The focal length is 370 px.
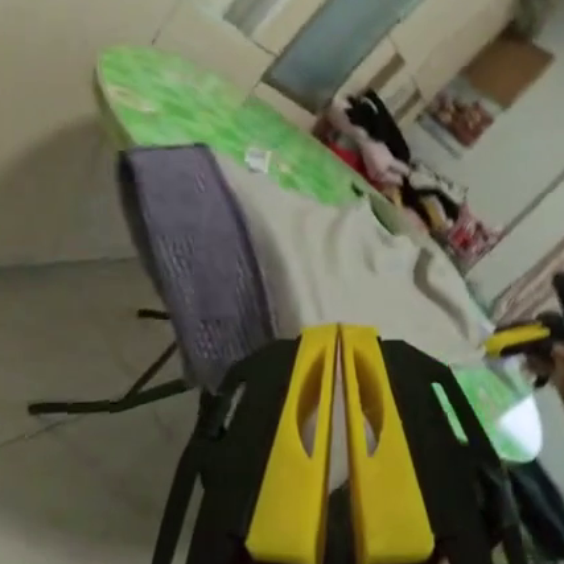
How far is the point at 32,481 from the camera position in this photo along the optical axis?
80.0 cm

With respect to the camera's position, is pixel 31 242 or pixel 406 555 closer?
pixel 406 555

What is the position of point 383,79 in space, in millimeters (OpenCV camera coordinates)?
(617, -1326, 2174)

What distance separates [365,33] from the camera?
5.725 ft

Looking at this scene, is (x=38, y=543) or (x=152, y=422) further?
(x=152, y=422)

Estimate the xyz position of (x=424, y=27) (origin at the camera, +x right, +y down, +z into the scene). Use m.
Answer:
(0.832, -1.638, 1.940)

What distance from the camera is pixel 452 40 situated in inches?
86.65

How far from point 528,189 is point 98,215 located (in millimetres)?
3111

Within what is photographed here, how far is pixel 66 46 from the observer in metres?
0.868

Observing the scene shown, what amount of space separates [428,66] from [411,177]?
0.849 meters

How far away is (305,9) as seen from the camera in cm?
141.0

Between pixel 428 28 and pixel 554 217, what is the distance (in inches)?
70.55

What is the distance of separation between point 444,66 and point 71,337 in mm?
2985

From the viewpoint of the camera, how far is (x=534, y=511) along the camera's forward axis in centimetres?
88.7

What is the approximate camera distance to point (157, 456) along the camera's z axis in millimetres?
1136

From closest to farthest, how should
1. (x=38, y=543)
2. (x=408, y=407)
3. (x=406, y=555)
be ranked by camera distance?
(x=406, y=555), (x=408, y=407), (x=38, y=543)

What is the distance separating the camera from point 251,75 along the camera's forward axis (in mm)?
1526

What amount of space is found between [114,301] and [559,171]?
3311 mm

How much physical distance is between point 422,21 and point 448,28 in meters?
0.354

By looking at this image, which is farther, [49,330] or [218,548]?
[49,330]

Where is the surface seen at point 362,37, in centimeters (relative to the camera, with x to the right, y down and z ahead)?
(39.2, -133.6, 175.8)

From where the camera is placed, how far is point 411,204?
8.613 ft

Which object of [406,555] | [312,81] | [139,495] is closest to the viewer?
[406,555]
